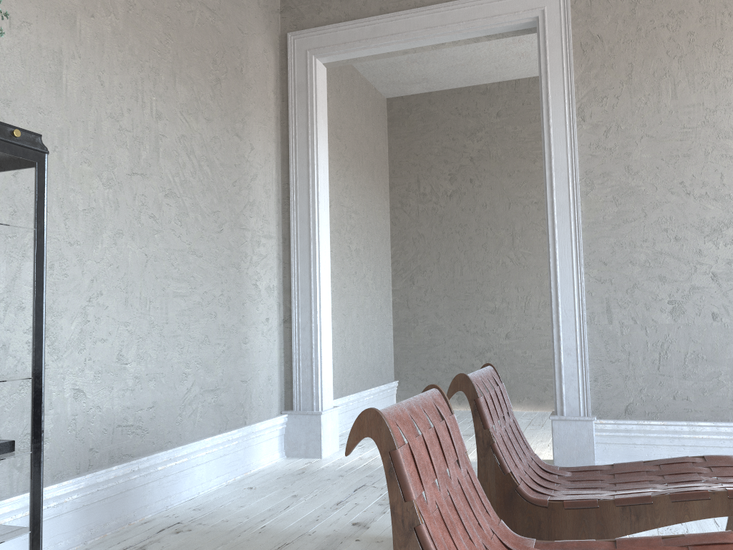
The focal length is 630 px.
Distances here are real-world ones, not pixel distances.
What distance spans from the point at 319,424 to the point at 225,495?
3.18 ft

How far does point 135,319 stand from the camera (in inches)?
120

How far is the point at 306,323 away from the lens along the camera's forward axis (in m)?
4.34

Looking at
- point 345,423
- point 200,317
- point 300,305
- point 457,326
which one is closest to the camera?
point 200,317

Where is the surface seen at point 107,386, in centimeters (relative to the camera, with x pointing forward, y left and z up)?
(285, 129, -50)

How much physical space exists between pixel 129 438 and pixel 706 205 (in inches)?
130

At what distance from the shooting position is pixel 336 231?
17.6 feet

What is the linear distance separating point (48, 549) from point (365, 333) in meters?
3.62

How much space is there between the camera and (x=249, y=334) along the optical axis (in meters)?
3.99

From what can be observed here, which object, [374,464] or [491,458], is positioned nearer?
[491,458]

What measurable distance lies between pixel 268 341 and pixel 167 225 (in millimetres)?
1202

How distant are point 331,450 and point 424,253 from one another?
9.05 ft

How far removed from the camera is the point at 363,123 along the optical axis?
6122 millimetres

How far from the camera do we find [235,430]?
3.71 meters

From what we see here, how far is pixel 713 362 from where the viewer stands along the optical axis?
355 centimetres

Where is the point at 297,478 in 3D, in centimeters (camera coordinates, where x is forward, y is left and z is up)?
(370, 56, -119)

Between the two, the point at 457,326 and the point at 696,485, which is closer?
the point at 696,485

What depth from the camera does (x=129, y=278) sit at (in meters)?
3.01

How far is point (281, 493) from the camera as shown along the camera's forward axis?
338 centimetres

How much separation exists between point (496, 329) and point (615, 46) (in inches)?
123

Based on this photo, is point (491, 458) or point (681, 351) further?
point (681, 351)

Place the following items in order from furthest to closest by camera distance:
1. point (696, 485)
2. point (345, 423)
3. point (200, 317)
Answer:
point (345, 423) > point (200, 317) > point (696, 485)

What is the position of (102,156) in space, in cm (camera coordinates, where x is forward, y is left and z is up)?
(289, 133, 54)
